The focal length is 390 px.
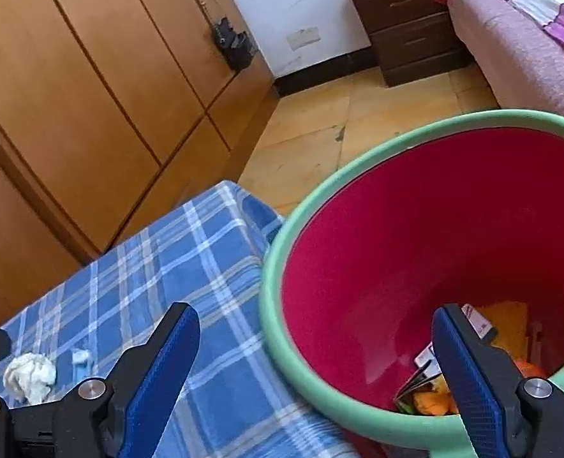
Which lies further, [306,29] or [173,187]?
[306,29]

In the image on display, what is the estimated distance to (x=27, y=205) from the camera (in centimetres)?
86.4

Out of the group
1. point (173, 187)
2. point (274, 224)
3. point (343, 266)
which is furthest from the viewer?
point (173, 187)

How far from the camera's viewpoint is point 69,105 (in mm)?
937

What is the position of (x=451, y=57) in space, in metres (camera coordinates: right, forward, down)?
(0.756, 1.544, -0.776)

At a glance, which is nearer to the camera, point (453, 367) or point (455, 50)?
point (453, 367)

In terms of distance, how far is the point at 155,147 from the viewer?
1.239m

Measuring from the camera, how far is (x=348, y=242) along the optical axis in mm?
327

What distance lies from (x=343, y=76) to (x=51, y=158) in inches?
65.65

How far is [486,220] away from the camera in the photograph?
12.61 inches

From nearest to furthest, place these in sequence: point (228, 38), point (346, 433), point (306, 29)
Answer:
point (346, 433)
point (228, 38)
point (306, 29)

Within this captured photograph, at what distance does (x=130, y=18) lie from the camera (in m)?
1.173

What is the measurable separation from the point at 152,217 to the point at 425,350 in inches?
38.35

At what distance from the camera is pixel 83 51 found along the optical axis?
98.8 centimetres

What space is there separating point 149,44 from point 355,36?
1.156 metres

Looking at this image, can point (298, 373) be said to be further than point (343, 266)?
No

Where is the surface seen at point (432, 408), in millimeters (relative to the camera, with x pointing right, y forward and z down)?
(136, 323, 170)

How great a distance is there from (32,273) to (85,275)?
21.14 inches

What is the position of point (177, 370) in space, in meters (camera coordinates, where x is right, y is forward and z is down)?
(-0.029, 0.101, 0.039)

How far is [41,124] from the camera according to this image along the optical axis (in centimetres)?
85.2

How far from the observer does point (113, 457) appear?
0.063 metres

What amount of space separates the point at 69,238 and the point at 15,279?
0.619 ft

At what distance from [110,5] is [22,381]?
48.33 inches
